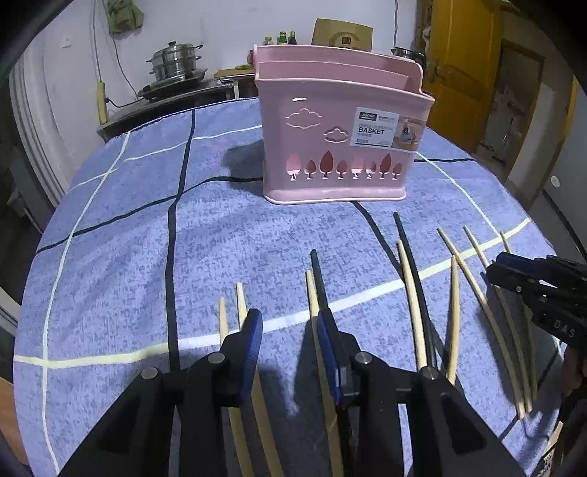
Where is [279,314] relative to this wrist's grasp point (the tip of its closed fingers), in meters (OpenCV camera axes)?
(-0.007, 0.000, 0.004)

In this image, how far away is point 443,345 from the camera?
11.8 cm

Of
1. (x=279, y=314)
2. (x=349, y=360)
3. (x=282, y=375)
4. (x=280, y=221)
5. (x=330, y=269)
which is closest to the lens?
(x=349, y=360)

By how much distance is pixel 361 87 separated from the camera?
0.12 metres

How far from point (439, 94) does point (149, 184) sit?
65.16 inches

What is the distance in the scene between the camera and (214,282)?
0.15m

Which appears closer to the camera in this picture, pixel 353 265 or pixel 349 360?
pixel 349 360

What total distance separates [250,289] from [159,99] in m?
1.15

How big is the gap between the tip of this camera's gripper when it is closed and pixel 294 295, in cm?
1.6

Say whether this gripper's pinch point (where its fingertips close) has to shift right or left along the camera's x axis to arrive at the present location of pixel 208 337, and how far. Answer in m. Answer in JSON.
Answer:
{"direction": "left", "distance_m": 0.049}

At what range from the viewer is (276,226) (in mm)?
177

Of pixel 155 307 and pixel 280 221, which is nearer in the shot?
pixel 155 307

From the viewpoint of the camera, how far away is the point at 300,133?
15.0cm

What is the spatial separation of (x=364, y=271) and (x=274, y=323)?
72 millimetres

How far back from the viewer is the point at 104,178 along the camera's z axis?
0.25 metres

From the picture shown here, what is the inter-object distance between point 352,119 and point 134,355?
0.741ft

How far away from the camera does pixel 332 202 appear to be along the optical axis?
19.7 cm

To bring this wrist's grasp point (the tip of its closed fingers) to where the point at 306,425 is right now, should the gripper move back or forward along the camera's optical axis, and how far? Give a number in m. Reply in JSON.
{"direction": "back", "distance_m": 0.036}

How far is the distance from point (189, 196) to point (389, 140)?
0.618ft

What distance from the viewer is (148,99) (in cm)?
74.5

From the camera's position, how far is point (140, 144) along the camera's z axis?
0.31m

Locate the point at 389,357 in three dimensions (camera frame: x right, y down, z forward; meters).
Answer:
(0.058, 0.060, 0.116)

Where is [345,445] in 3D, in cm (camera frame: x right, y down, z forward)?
(2.9, 9.9, 8.5)

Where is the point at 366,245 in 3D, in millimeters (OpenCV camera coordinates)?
(58, -9, 167)

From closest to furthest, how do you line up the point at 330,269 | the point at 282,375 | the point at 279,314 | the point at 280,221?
the point at 282,375, the point at 279,314, the point at 330,269, the point at 280,221

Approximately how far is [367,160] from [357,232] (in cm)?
6.5

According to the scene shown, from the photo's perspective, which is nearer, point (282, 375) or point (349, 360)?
point (349, 360)
